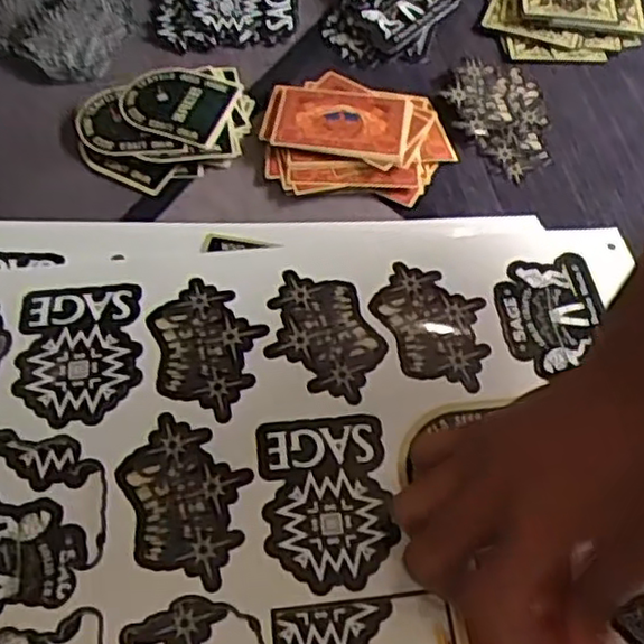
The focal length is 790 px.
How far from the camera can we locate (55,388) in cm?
37.1

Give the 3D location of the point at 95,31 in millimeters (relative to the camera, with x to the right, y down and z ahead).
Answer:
(-151, -194, 533)

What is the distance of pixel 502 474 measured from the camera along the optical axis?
30.4 cm

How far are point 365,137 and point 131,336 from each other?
0.192 meters

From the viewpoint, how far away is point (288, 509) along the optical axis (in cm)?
34.7

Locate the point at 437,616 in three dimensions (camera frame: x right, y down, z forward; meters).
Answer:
(0.048, 0.122, 0.328)

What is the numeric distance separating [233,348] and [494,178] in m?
0.203

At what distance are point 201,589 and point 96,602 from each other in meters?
0.042

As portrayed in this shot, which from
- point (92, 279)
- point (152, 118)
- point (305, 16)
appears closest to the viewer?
point (92, 279)

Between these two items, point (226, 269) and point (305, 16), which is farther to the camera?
point (305, 16)

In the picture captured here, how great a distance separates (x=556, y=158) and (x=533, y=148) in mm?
15

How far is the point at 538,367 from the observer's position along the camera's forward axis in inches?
15.00

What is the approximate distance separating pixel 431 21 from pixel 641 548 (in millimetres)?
385

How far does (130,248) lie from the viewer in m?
0.419

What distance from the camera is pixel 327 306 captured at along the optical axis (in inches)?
15.61

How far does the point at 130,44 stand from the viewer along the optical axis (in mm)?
536

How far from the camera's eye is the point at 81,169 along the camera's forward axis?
0.482 metres

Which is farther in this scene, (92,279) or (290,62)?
(290,62)

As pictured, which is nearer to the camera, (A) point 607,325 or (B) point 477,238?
(A) point 607,325

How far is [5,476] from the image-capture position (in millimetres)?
354

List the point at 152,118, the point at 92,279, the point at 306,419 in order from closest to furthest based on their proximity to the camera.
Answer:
the point at 306,419, the point at 92,279, the point at 152,118

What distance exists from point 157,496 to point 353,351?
0.112 m

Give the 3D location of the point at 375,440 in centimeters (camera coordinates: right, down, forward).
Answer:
(2.5, 5.5, 36.5)
